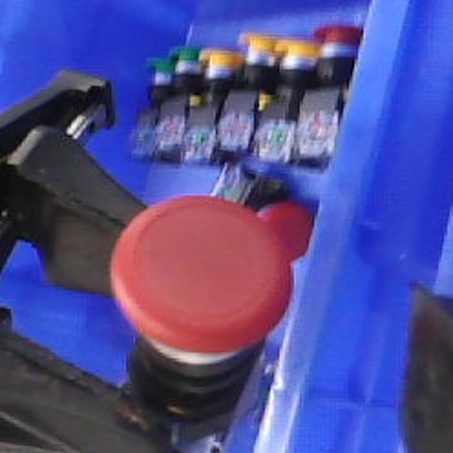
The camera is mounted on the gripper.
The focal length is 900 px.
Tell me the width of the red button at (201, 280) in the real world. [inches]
1.5 in
